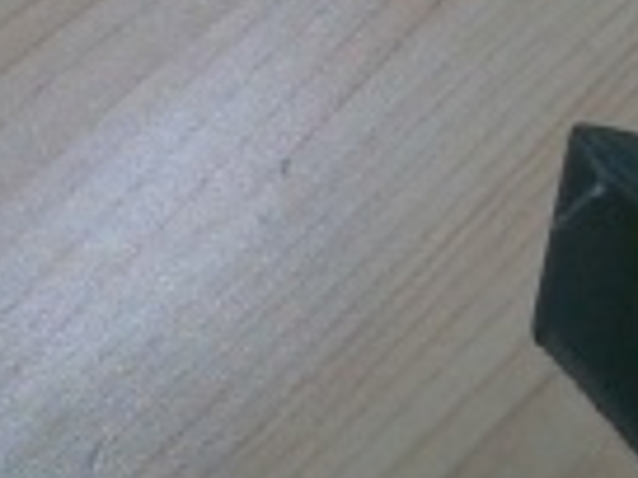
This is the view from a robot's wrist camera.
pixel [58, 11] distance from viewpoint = 15.1 centimeters
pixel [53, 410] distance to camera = 12.3 centimeters
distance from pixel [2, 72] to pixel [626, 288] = 9.1 centimeters
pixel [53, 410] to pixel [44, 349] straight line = 0.8 centimeters
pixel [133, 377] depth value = 12.8 centimeters
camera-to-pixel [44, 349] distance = 12.7 centimeters
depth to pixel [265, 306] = 13.8 centimeters
